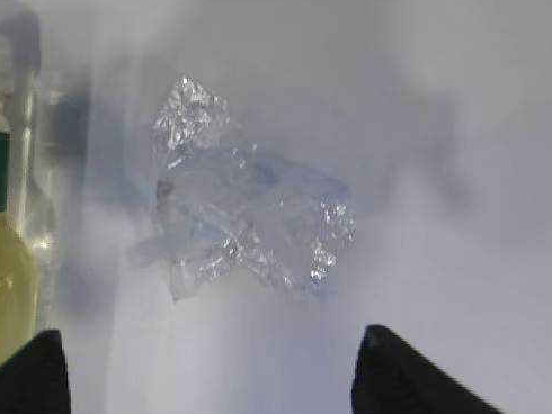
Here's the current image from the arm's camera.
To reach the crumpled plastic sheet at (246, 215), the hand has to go right.
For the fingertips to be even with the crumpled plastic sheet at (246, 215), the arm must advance 96 millimeters.
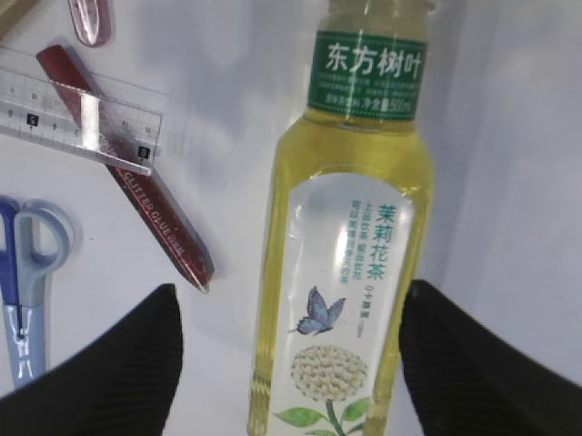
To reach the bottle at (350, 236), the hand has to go right.
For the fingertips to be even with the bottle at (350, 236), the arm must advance 34 millimeters.
